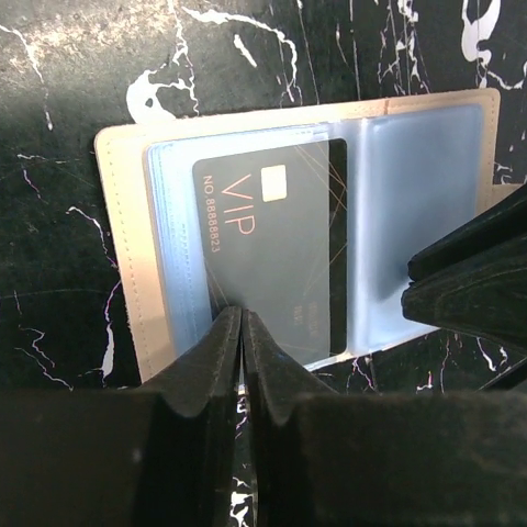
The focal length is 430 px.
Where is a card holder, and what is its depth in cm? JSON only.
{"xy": [413, 176], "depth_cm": 16.6}
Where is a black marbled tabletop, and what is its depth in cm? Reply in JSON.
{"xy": [12, 275], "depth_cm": 12.7}
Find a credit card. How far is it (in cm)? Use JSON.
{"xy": [276, 253], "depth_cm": 15.2}
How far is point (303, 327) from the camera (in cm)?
16.7
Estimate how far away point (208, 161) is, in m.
0.135
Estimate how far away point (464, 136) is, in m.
0.172
